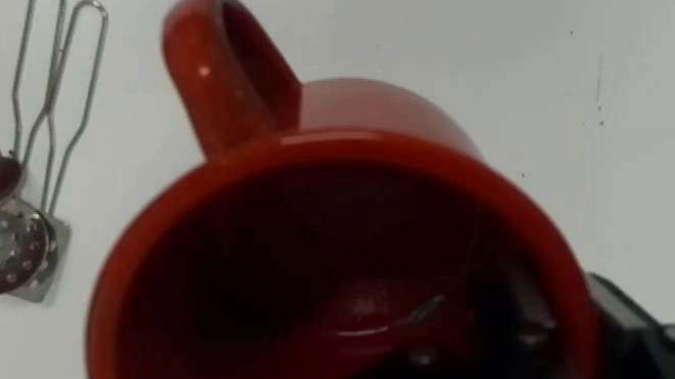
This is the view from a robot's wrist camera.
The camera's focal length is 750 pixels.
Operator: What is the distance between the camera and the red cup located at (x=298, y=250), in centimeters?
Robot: 21.1 centimeters
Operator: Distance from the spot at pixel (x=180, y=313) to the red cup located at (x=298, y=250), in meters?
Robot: 0.042 meters
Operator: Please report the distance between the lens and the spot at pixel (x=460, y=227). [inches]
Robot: 8.1 inches
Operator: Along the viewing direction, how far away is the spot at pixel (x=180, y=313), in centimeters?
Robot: 18.1 centimeters
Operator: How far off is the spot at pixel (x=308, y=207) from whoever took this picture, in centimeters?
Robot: 20.9 centimeters
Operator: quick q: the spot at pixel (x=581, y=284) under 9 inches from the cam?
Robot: yes
